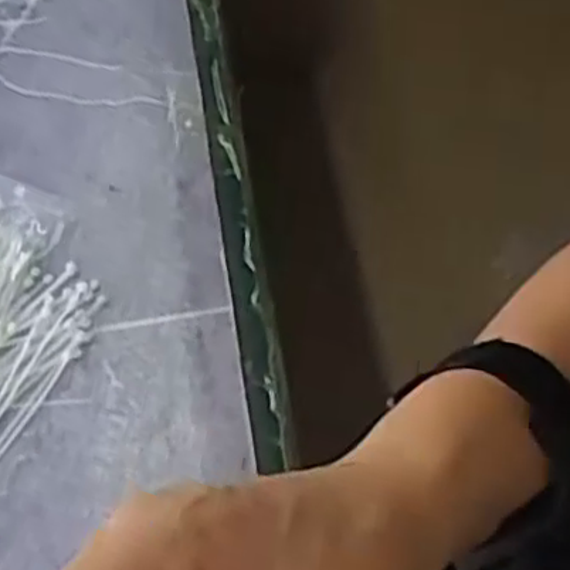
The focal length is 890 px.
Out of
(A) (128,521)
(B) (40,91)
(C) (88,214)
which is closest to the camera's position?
(A) (128,521)

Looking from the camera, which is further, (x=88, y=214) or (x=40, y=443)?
(x=88, y=214)

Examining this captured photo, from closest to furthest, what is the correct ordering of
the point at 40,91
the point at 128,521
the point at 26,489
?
the point at 128,521
the point at 26,489
the point at 40,91

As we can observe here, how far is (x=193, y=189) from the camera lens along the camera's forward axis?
48.2 cm

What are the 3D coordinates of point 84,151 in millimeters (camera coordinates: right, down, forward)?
(-114, -76, 499)

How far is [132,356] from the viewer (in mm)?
432

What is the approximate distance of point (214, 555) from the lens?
21.3cm

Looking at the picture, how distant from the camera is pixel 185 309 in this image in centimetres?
44.5

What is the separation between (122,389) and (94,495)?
0.163 feet

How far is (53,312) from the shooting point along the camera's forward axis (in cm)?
44.3

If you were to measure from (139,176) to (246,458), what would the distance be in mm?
172

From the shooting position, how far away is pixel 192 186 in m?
0.482

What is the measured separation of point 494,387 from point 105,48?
353 mm

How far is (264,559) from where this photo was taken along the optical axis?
215 millimetres

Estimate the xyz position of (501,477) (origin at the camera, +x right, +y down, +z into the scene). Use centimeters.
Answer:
(6.5, 5.7, 27.6)

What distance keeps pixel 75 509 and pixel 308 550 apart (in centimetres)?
20.7

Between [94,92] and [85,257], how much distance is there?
0.387ft

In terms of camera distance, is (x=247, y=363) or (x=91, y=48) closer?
(x=247, y=363)

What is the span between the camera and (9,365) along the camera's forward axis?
429 mm

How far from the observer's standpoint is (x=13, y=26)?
21.99 inches

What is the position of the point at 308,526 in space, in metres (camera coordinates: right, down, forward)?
(0.006, 0.059, 0.223)

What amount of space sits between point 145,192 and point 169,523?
0.293 m

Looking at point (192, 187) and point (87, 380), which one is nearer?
point (87, 380)
